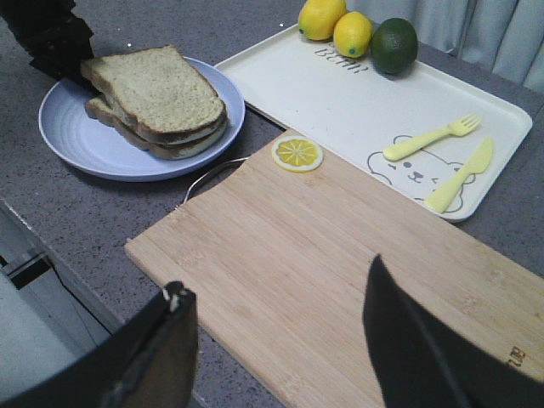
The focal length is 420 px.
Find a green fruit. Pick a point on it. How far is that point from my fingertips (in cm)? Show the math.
Where the fingertips would meet: pixel (280, 308), depth ≈ 11.7 cm
Green fruit: pixel (393, 44), depth ≈ 58.3 cm
Forward = object depth − fingertip depth = 58.3 − 11.7 = 46.6 cm
Right of the fingertips ≈ 16.9 cm
Down from the fingertips ≈ -23.9 cm
Total distance = √(forward² + right² + down²) = √(46.6² + 16.9² + (-23.9)²) = 55.0 cm
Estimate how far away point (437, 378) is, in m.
0.07
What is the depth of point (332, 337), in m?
0.33
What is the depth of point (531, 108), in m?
0.61
